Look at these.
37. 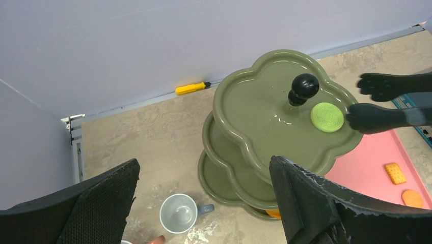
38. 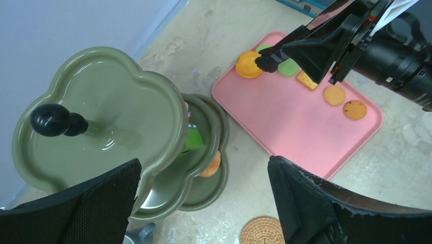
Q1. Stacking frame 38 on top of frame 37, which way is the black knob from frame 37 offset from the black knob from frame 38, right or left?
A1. right

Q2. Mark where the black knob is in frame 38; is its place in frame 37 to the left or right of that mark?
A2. right

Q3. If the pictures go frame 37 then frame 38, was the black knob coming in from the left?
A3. no

